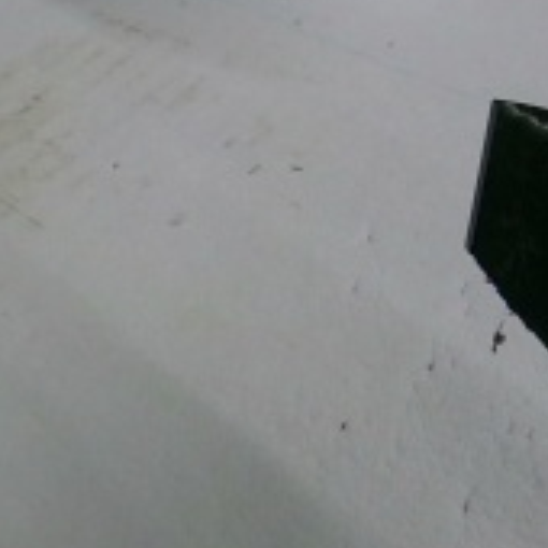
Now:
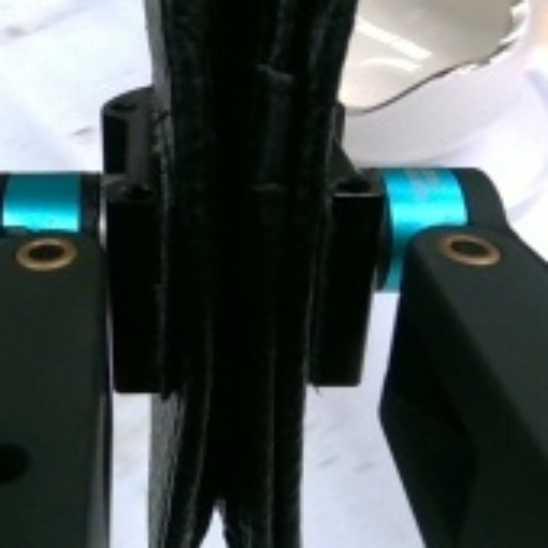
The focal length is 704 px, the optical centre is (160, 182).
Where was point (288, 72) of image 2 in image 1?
moved
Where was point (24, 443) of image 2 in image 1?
on the gripper
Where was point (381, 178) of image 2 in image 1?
moved
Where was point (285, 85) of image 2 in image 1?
moved
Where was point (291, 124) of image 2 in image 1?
moved
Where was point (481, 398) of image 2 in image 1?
on the gripper
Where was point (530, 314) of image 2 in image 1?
on the gripper
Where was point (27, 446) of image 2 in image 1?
on the gripper
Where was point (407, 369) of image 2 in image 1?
on the gripper
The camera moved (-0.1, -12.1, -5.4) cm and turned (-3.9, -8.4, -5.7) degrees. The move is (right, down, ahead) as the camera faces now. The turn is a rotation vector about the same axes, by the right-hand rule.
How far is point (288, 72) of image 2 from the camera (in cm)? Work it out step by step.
Match in image 1: it moved, so can't triangulate
Estimated depth ~ 7.6 cm
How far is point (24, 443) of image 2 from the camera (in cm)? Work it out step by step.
Match in image 1: it moves with the camera, so can't triangulate
Estimated depth ~ 5.2 cm
